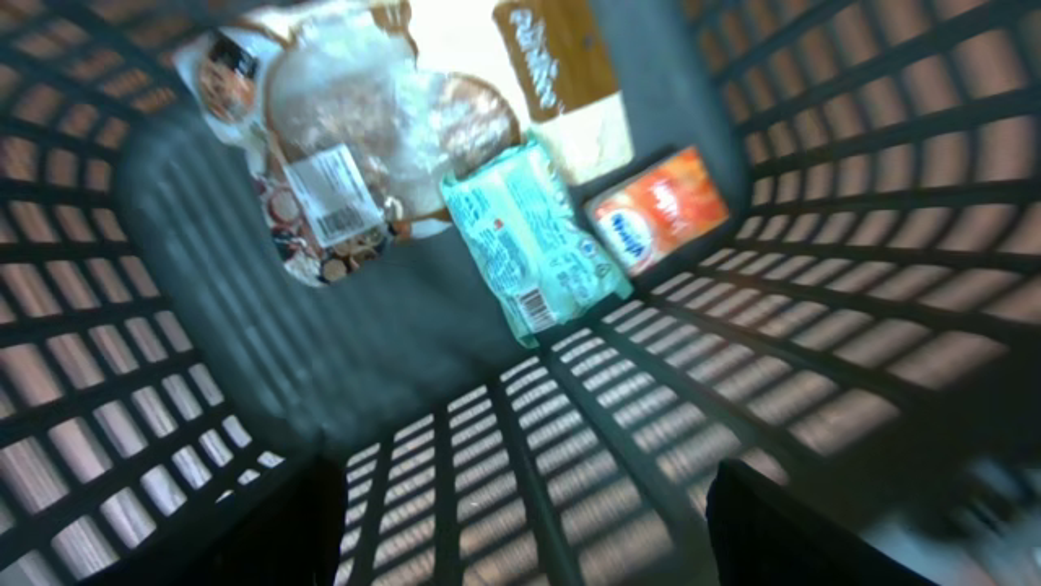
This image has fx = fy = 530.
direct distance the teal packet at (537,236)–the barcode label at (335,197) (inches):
4.7
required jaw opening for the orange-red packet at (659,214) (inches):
2.1
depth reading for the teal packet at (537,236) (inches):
12.8
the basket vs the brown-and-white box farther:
brown-and-white box
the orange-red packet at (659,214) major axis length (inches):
3.1
